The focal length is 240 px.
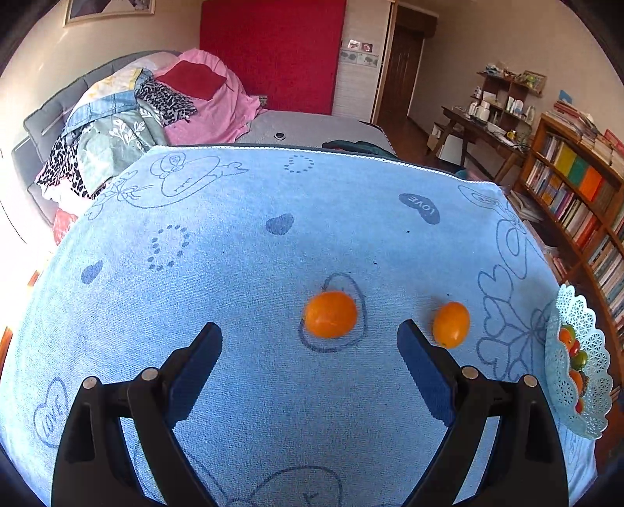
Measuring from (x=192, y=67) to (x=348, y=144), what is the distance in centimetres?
135.7

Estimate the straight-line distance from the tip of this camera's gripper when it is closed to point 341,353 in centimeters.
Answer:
6.8

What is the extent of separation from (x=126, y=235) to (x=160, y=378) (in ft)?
0.814

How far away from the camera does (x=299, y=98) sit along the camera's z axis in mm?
2393

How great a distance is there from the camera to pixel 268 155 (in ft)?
1.316

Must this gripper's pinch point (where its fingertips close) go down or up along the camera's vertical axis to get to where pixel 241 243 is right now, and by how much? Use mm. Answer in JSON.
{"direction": "up", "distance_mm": 49}

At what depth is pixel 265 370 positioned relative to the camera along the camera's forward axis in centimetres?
16.3

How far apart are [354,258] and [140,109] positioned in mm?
1068

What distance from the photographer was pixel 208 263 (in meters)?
0.221

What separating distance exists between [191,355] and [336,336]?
0.386 feet

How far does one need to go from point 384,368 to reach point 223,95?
1.746m

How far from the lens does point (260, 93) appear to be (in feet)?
7.666

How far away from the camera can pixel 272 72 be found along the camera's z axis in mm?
2164

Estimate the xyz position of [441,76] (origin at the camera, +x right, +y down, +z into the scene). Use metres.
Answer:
(2.161, -2.972, 2.653)

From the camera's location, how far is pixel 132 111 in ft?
2.071

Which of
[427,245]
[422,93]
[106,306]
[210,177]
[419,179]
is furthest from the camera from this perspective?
[422,93]

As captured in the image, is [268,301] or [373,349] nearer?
[373,349]

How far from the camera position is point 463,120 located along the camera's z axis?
1.545 metres

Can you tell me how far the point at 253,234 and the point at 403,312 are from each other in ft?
0.569

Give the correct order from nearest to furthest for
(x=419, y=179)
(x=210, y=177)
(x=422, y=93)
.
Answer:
1. (x=210, y=177)
2. (x=419, y=179)
3. (x=422, y=93)

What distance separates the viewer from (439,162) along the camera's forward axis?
2447 mm

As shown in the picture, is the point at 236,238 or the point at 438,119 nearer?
the point at 236,238

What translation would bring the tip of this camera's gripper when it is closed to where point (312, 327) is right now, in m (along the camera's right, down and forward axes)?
(0.002, 0.017, 0.042)

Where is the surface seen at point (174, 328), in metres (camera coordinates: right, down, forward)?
(-0.112, 0.059, 0.171)

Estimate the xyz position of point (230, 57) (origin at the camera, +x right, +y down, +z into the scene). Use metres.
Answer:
(-0.952, -2.407, 2.022)

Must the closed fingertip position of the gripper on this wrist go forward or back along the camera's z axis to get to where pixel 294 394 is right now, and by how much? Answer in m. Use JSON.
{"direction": "forward", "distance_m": 0.022}

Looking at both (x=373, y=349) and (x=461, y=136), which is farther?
(x=461, y=136)
